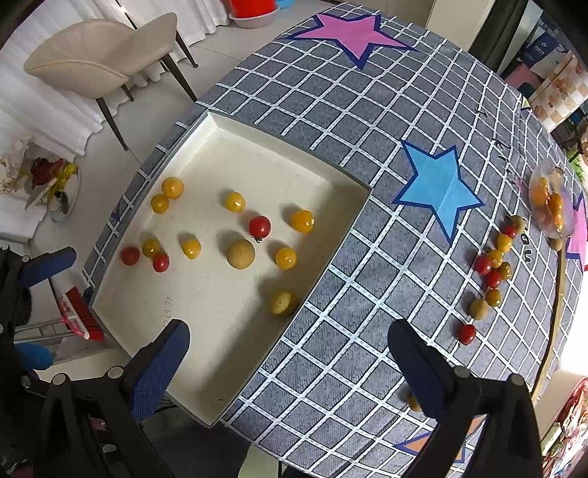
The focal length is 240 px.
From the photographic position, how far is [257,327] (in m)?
0.22

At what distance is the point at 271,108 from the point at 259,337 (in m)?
0.27

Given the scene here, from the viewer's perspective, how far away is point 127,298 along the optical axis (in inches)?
9.01

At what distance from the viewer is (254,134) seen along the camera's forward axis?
23.9 centimetres

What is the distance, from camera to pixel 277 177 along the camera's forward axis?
0.803ft

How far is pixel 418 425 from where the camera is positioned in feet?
0.60

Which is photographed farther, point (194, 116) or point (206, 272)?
point (194, 116)

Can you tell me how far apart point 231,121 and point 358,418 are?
0.35 meters

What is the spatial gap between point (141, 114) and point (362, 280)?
1366mm

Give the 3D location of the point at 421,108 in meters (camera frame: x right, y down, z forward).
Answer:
(0.174, -0.182, 0.254)

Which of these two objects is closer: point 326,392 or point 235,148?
point 326,392

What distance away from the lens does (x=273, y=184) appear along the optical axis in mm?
243

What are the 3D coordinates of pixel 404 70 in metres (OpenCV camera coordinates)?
(0.173, -0.267, 0.271)

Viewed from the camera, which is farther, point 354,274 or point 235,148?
point 235,148

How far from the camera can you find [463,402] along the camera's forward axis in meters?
0.05

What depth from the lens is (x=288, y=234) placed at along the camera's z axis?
0.23 meters

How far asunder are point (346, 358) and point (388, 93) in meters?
0.33
